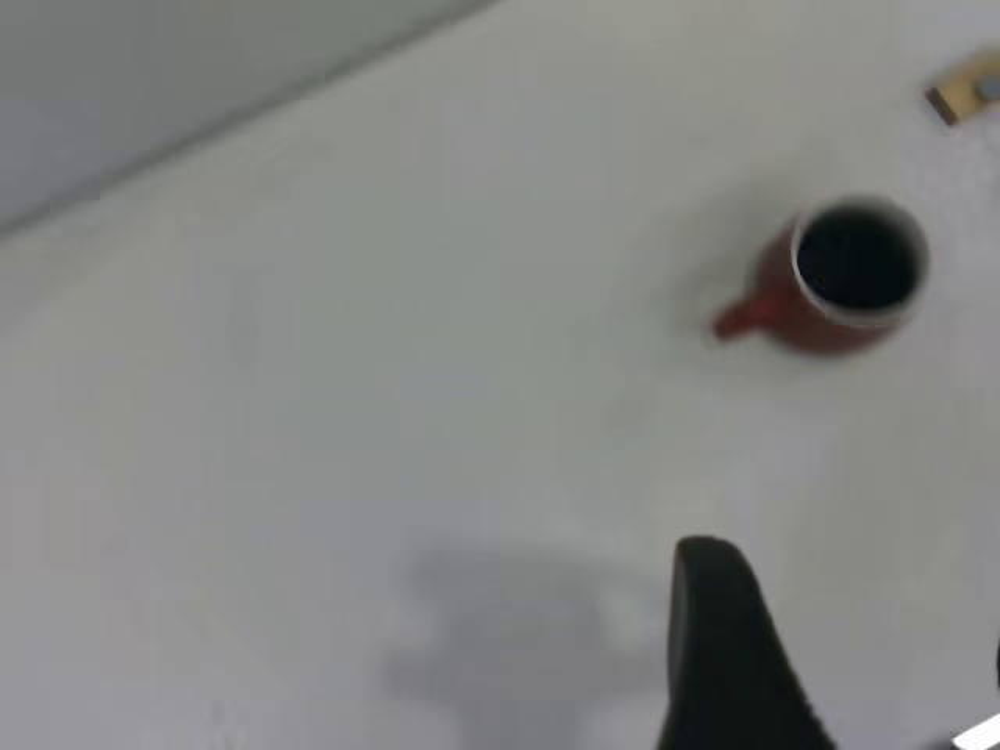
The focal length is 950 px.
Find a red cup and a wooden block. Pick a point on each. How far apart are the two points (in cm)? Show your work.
Red cup: pixel (841, 280), depth ~ 58.5 cm
Wooden block: pixel (957, 100), depth ~ 63.8 cm
Offset in the image plane ~ 15.6 cm
Depth offset = 63.8 - 58.5 = 5.3 cm
Distance = sqrt(offset in the image plane**2 + depth offset**2) = sqrt(15.6**2 + 5.3**2) = 16.5 cm
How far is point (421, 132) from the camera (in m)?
0.67
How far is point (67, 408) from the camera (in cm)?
64.7
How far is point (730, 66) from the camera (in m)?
0.66
